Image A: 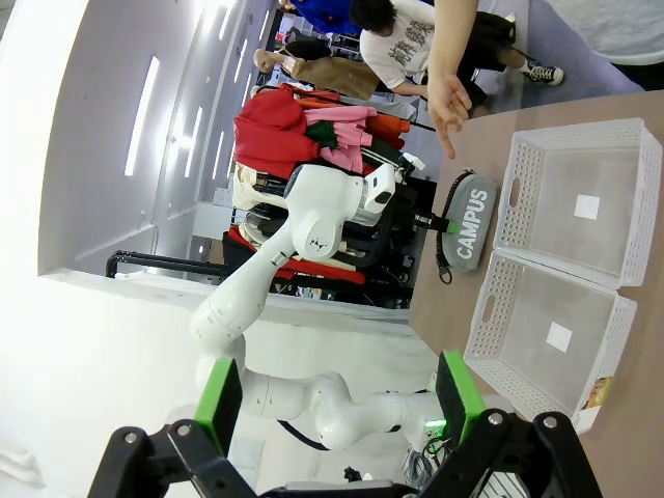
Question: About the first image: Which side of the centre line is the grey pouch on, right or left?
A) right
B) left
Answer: A

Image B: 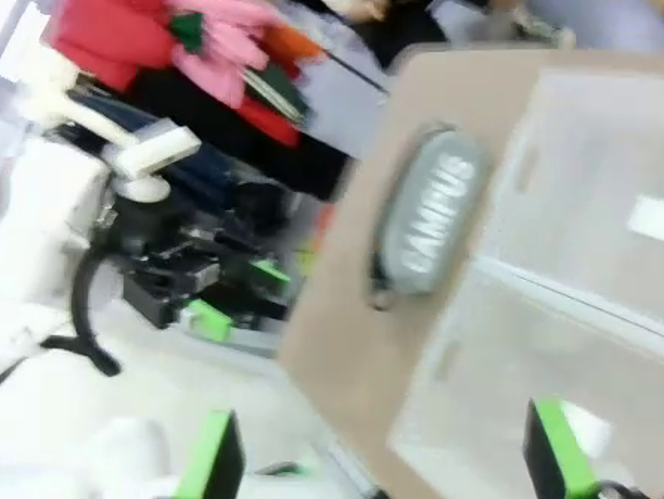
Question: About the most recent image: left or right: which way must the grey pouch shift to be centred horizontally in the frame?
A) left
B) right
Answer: A

